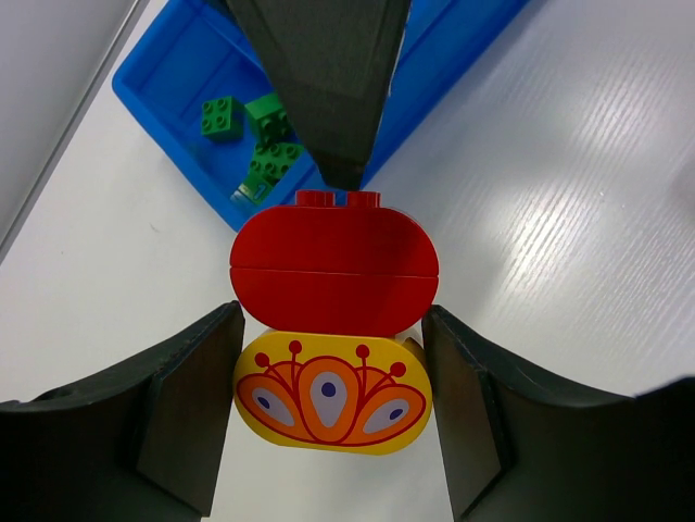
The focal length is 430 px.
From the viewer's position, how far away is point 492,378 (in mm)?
81

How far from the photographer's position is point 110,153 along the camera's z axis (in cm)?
44.9

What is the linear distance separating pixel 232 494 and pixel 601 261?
316 mm

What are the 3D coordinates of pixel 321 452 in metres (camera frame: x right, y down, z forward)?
(-0.022, 0.140, 0.310)

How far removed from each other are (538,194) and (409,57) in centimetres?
12.3

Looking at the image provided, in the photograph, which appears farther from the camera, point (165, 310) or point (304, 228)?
point (165, 310)

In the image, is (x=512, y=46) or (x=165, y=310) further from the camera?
(x=165, y=310)

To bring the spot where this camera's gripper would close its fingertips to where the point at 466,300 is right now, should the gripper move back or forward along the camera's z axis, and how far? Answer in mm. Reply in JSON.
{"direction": "forward", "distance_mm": 142}

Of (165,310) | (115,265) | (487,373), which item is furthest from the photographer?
(115,265)

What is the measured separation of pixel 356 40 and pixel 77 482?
0.264 feet

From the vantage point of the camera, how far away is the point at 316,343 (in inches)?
5.07

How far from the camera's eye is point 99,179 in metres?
0.45

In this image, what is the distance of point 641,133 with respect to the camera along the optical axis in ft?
0.89

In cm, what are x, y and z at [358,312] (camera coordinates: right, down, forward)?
(0.2, 1.5, 12.7)

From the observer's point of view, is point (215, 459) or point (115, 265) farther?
point (115, 265)

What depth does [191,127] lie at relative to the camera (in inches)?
15.61

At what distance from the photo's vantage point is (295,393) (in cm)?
13.2

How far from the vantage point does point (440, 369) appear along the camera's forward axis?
120 mm

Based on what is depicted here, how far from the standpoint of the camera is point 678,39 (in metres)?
0.27

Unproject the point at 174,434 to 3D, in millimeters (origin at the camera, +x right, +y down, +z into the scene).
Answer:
(-38, 37, 91)

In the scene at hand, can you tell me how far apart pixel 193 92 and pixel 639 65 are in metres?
0.35

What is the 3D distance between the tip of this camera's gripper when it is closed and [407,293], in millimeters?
35

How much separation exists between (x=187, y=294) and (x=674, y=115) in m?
0.39

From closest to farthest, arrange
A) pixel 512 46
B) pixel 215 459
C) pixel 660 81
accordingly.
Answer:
pixel 215 459
pixel 660 81
pixel 512 46

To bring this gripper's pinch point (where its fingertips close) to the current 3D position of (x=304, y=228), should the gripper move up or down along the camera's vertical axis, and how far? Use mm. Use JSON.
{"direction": "up", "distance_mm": 28}

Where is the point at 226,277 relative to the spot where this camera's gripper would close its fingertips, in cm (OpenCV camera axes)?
(-10.1, -0.4, 21.7)

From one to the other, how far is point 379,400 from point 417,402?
0.45 inches
